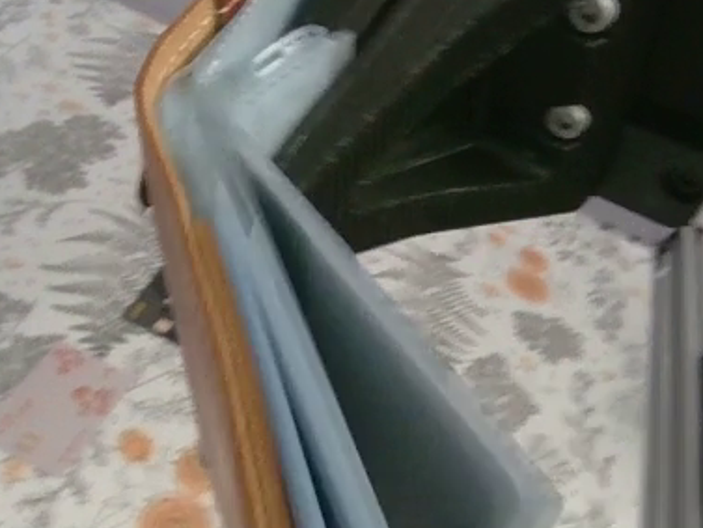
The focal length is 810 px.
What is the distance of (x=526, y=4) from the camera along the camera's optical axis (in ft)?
0.390

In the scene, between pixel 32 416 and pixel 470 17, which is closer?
pixel 470 17

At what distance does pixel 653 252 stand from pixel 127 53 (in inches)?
21.74

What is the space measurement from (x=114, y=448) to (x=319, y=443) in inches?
15.61

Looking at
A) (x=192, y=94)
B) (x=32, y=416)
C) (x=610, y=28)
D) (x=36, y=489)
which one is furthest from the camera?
(x=32, y=416)

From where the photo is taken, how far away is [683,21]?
146 millimetres

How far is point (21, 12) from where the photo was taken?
0.761 m

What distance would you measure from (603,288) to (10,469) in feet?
1.706

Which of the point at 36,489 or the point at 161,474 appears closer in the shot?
the point at 36,489

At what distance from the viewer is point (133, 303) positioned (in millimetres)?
531

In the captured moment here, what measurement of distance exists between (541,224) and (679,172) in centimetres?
63.2

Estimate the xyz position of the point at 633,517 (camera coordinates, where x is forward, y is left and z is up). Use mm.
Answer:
(537, -186, -169)

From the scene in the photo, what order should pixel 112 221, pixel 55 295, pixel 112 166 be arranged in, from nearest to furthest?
pixel 55 295 < pixel 112 221 < pixel 112 166

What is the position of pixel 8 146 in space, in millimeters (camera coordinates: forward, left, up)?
(609, 264, 90)

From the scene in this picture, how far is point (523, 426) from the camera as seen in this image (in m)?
0.567

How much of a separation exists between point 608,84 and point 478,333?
0.492 meters

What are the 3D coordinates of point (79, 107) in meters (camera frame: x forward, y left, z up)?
(0.675, 0.230, 0.131)

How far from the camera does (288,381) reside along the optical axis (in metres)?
0.084

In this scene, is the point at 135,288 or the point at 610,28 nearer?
the point at 610,28

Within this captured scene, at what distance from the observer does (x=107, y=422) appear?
1.491 ft

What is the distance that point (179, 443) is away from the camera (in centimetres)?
46.1

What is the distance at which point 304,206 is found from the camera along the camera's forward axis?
10.3cm

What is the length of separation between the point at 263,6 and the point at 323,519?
0.243 feet
